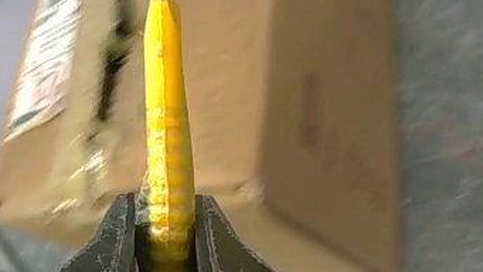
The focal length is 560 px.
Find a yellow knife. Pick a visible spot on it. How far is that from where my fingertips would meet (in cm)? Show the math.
Where the fingertips would meet: at (168, 207), depth ≈ 14.9 cm
Yellow knife: at (167, 94), depth ≈ 11.3 cm
Forward = object depth - fingertip depth = 11.3 - 14.9 = -3.6 cm
Right of the fingertips ≈ 0.0 cm
Down from the fingertips ≈ -2.8 cm
Distance = √(forward² + right² + down²) = √((-3.6)² + 0.0² + (-2.8)²) = 4.6 cm
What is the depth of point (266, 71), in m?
0.23
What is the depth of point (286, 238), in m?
0.25
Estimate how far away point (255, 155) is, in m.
0.22
